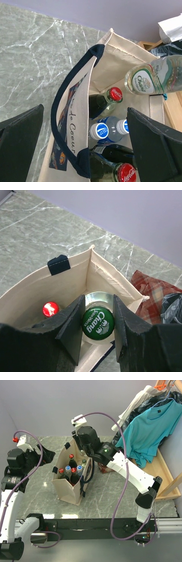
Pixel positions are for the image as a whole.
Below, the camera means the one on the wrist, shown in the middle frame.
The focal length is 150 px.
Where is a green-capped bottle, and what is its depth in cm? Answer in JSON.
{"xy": [98, 323], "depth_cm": 12.3}
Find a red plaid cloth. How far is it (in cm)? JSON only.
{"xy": [153, 292], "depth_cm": 52.0}
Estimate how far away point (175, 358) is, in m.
0.029
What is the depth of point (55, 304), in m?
0.249
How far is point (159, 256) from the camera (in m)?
0.625
